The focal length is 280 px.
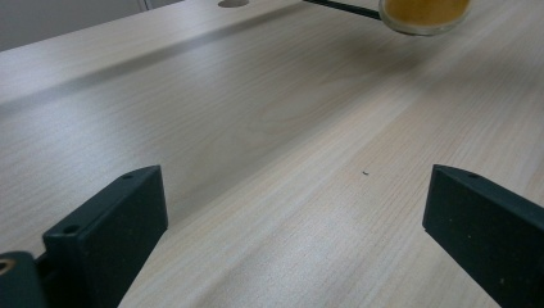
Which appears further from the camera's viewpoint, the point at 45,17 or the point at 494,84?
the point at 45,17

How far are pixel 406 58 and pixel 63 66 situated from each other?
14.27 inches

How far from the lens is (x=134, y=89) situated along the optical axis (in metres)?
0.257

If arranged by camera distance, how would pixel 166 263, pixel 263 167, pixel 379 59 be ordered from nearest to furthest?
pixel 166 263
pixel 263 167
pixel 379 59

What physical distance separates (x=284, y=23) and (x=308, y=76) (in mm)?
145

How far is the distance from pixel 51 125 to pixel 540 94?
1.269 ft

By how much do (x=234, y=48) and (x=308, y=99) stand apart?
0.133 meters

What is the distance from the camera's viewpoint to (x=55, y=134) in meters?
0.213

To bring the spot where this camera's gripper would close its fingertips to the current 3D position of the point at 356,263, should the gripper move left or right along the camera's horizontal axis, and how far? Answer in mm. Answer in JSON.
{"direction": "right", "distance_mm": 28}

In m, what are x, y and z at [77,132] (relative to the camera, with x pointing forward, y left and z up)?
(0.212, 0.149, 0.016)

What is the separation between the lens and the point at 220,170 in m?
0.175

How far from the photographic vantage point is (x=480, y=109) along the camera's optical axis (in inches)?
8.01

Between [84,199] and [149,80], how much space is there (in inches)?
5.69

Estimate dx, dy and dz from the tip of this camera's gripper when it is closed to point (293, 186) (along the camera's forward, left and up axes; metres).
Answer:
(0.048, -0.002, -0.012)

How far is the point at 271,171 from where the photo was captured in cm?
17.0

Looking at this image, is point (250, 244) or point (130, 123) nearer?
point (250, 244)

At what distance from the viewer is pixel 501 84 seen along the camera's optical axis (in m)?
0.227

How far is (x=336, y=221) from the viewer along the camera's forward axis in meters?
0.141

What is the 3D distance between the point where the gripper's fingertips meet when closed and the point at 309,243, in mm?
43

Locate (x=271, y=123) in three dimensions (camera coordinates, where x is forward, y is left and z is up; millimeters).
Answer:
(206, 0, 22)

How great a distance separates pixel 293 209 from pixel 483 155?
12.3 cm

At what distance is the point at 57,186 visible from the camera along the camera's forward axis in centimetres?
17.2

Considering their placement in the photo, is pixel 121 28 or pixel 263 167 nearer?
pixel 263 167

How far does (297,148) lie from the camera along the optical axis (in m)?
0.184

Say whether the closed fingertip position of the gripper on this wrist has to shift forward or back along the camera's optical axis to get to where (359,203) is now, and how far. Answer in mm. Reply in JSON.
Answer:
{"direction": "forward", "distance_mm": 36}

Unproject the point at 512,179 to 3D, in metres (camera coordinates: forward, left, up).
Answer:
(0.154, -0.135, -0.014)

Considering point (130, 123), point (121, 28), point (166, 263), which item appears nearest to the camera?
point (166, 263)
